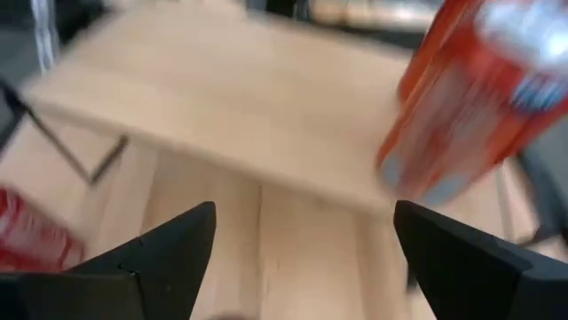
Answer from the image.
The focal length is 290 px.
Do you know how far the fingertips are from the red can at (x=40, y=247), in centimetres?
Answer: 26
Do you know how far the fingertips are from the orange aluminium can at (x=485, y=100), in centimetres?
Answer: 10
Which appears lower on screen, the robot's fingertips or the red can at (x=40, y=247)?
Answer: the red can at (x=40, y=247)
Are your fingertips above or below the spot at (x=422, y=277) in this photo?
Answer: above
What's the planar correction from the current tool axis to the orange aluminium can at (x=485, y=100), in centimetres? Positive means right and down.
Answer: 8, -4
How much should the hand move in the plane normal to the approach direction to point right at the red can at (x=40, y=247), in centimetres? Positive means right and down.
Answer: -22, 10
